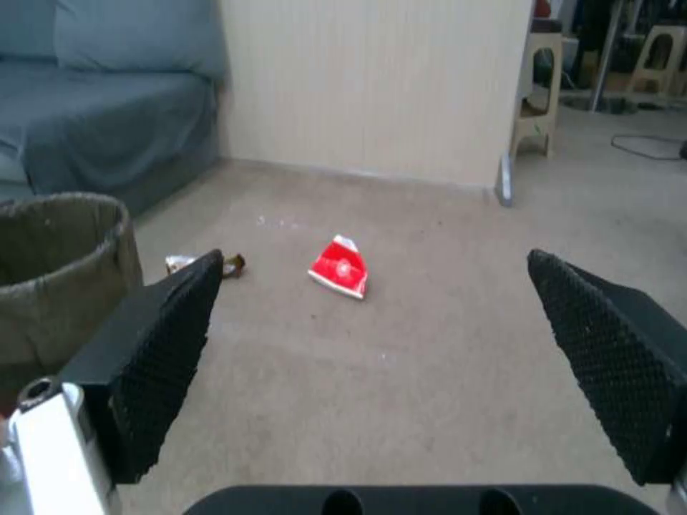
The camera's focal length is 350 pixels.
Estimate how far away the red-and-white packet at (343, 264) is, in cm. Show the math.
Physical size ~ 13.7 cm
Edges: (320, 254), (367, 275)
Size in the image = sqrt((367 - 320)**2 + (275 - 254)**2) = 51 px
Distance from the camera = focal length * physical size / size in the image = 350 * 13.7 / 51 = 94.0 cm
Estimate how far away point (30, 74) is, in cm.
124.7
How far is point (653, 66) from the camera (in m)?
3.284
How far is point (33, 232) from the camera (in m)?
0.568
